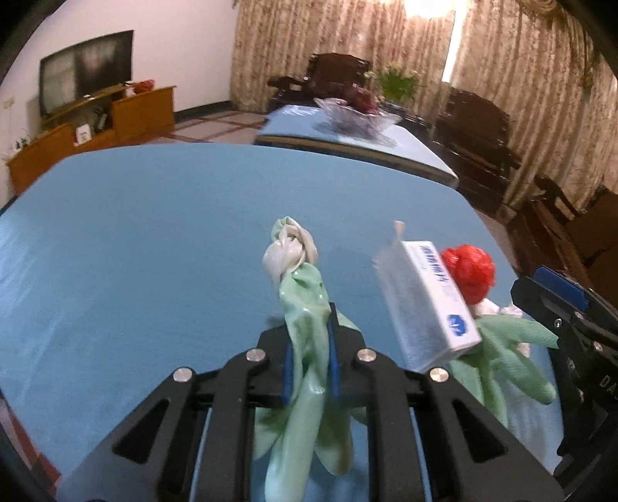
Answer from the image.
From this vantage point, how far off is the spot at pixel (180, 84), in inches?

86.0 in

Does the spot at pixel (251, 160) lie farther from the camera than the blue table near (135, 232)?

yes

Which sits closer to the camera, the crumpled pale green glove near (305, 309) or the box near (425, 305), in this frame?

the crumpled pale green glove

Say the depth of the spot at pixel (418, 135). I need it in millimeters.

1767 mm

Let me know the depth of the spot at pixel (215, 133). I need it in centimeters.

210.6 cm

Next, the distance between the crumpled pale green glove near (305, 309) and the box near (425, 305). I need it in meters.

0.100 m

